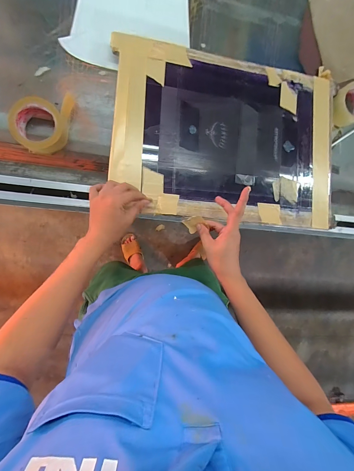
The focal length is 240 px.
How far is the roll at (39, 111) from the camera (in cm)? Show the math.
Endpoints: (7, 122), (70, 122)
Real size ≈ 13.6 cm
Size in pixels = 70 - 7 = 63 px
Depth = focal length * real size / size in pixels = 240 * 13.6 / 63 = 51.8 cm
